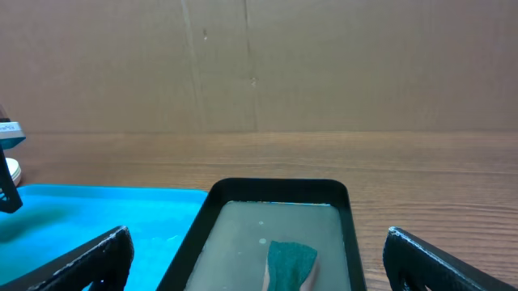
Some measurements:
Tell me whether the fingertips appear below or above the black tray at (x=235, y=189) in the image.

In the image, the fingertips are below the black tray at (x=235, y=189).

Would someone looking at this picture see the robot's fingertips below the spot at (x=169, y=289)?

No.

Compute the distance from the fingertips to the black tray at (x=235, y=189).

The Euclidean distance from the gripper fingertips to the black tray at (x=235, y=189) is 0.306 metres.

